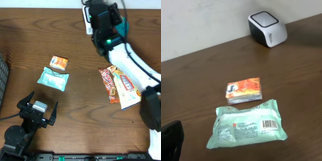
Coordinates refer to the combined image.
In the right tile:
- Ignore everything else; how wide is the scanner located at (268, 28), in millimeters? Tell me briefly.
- The true width of the scanner located at (268, 28) is 125 mm.
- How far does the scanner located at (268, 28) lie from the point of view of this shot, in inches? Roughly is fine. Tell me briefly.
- Looking through the camera, the scanner located at (268, 28) is about 19 in away.
